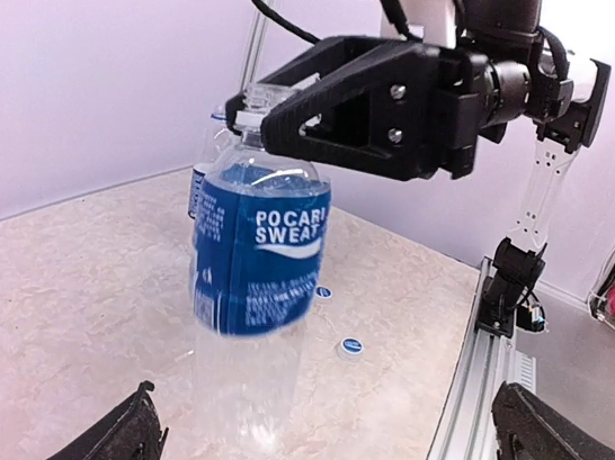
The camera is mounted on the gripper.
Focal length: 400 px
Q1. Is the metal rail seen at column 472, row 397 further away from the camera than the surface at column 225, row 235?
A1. Yes.

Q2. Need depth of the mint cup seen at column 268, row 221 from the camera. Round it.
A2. This photo doesn't show any mint cup.

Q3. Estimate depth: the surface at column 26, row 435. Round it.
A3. 0.27 m.

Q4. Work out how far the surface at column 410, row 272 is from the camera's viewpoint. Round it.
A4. 0.73 m.

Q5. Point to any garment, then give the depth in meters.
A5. The camera can't see the garment from here.

